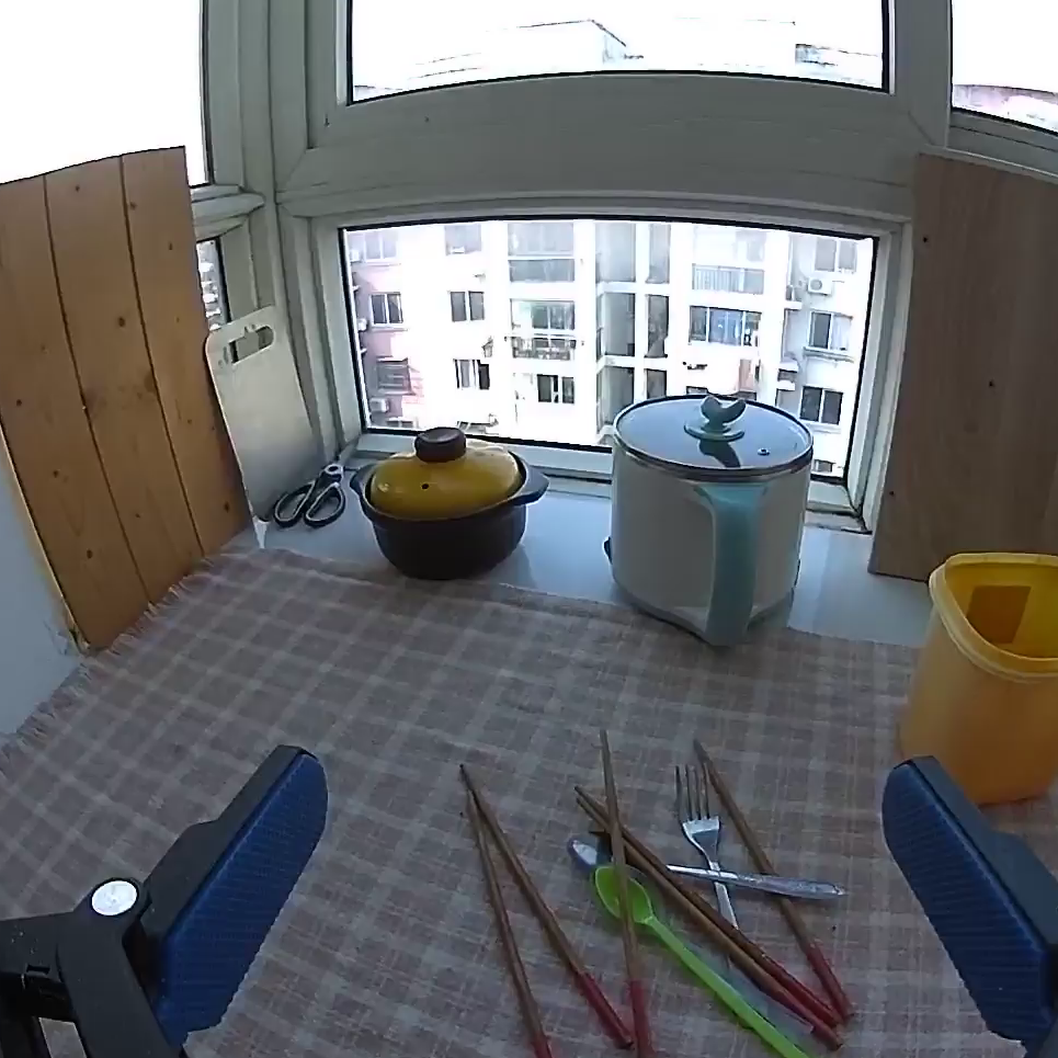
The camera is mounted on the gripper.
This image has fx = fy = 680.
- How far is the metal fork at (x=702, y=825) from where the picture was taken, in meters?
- Approximately 0.400 meters.
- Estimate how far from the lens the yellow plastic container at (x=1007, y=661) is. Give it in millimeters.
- It's roughly 318 millimeters from the lens.
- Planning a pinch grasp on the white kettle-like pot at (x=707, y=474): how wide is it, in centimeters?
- The white kettle-like pot at (x=707, y=474): about 15.8 centimeters.
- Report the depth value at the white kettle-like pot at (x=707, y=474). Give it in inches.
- Maybe 19.1 inches.
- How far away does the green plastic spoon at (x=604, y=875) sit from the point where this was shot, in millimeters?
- About 358 millimeters from the camera.
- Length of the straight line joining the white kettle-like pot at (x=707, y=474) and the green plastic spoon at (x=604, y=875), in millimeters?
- Roughly 284 millimeters.
